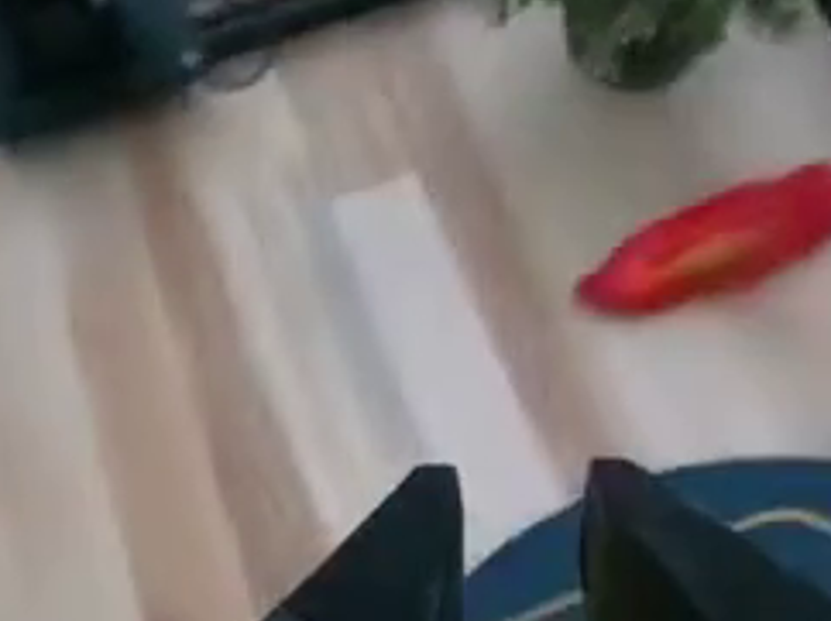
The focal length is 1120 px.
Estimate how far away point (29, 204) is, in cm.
53.2
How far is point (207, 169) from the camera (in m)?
0.54
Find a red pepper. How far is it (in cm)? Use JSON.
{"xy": [702, 252], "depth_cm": 47.3}
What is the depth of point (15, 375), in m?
0.49
